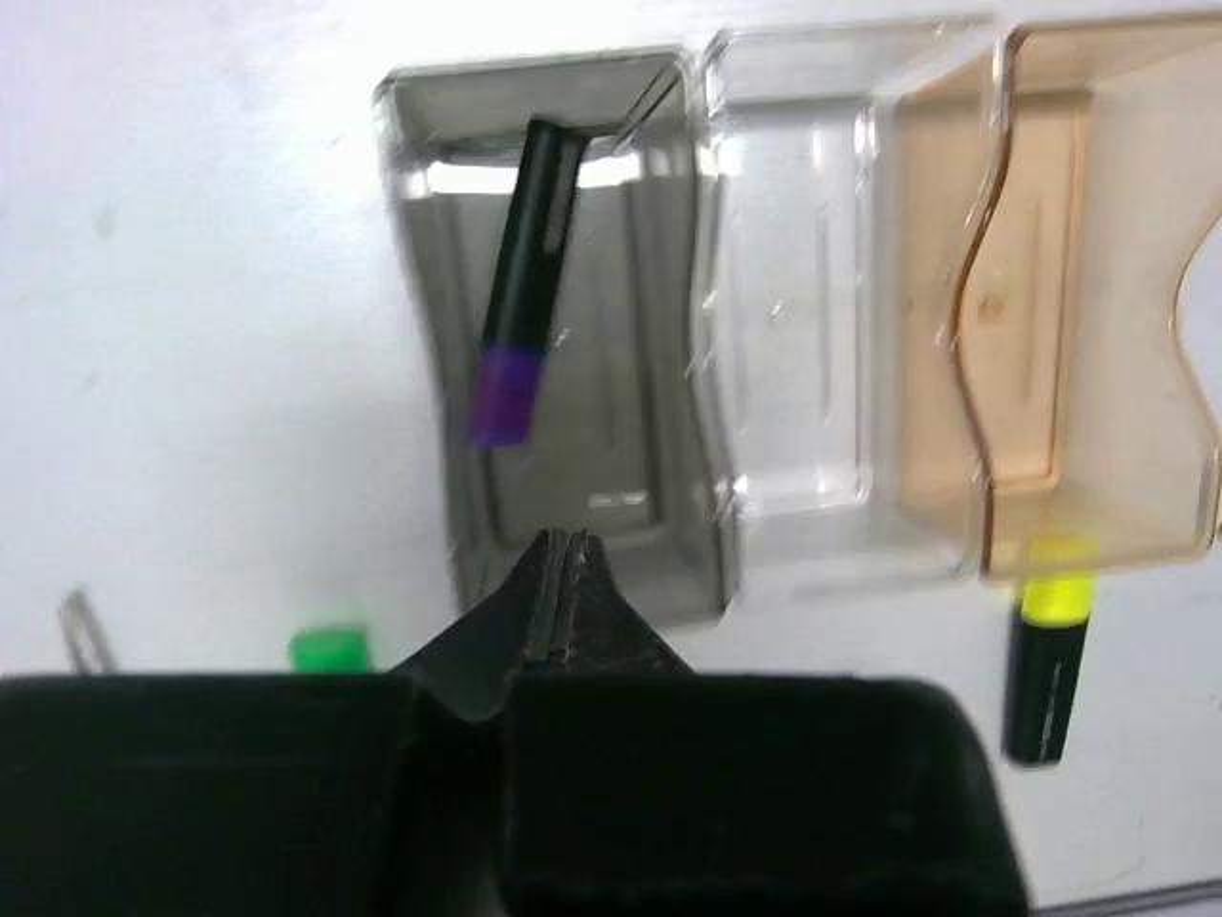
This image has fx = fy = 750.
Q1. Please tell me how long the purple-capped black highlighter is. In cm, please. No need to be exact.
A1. 11

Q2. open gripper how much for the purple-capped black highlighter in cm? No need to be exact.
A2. 2

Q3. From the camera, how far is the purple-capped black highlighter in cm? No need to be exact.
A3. 24

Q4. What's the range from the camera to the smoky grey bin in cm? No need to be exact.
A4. 27

